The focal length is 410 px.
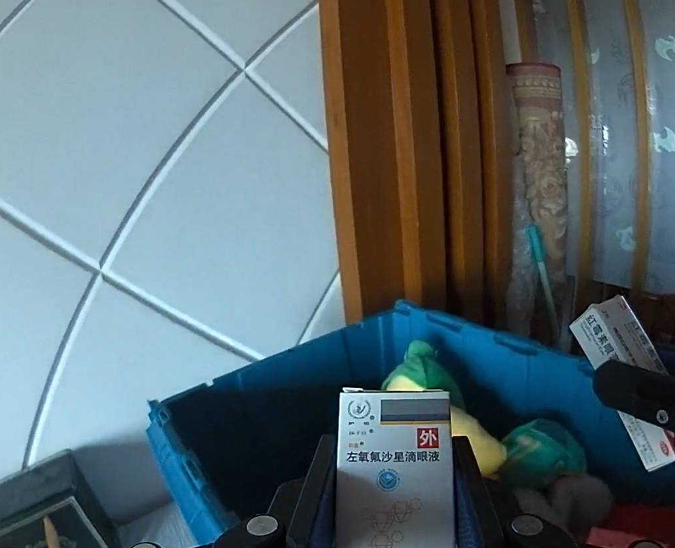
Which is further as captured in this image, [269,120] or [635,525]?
[269,120]

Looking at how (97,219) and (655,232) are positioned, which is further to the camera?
(655,232)

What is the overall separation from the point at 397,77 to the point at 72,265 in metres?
0.657

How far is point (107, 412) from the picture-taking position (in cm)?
59.6

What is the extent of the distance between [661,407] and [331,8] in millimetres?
785

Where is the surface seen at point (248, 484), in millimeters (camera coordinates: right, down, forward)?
(-128, 277, 488)

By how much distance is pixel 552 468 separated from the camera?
0.357 meters

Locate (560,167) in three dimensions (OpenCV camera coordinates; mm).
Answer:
(650, -346, 1065)

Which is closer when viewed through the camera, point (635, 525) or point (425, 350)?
point (635, 525)

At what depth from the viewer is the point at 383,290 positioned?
2.631ft

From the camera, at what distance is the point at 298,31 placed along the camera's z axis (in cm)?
71.7

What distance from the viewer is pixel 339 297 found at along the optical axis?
2.882 feet

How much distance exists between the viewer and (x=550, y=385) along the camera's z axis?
41.3 cm

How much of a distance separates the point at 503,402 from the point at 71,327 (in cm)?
65.8

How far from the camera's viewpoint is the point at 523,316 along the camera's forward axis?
1072 mm

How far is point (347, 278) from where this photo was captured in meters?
0.782

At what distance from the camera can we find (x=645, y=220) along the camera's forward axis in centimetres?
105.6

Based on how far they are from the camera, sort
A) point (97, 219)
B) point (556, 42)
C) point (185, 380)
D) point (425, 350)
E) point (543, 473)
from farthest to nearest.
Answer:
point (556, 42) → point (185, 380) → point (97, 219) → point (425, 350) → point (543, 473)

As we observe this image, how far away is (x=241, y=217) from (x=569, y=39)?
1304 mm

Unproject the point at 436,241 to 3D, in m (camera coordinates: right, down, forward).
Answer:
(0.199, -0.069, 0.816)

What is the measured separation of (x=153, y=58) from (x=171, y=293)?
0.408m

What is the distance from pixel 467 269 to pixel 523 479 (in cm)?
58.7

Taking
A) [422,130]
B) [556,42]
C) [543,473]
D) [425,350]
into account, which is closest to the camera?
[543,473]
